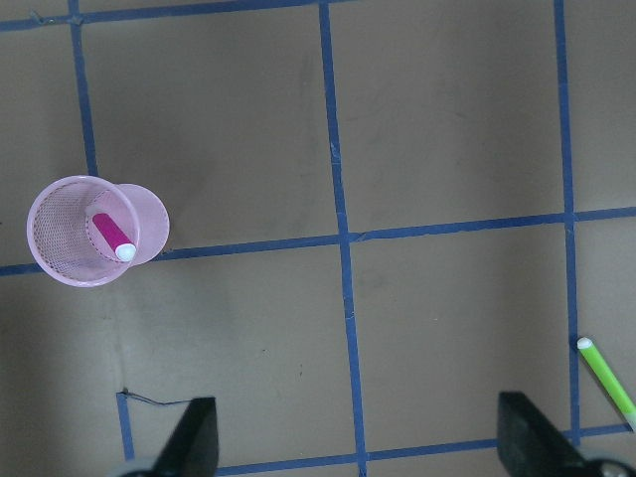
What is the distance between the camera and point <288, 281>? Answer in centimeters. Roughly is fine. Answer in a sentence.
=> Relative to the camera, point <288, 281> sits at a depth of 48 cm.
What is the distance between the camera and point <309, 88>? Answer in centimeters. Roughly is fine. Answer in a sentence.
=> Point <309, 88> is at a depth of 46 cm.
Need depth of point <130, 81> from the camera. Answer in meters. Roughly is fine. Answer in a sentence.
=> Seen from the camera, point <130, 81> lies at a depth of 0.46 m.
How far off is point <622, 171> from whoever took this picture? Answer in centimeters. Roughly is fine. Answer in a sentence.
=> The estimated depth of point <622, 171> from the camera is 48 cm.
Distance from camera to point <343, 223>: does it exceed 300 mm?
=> Yes.
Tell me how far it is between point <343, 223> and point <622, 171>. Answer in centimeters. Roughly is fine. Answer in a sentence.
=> Point <343, 223> and point <622, 171> sit about 30 cm from each other.
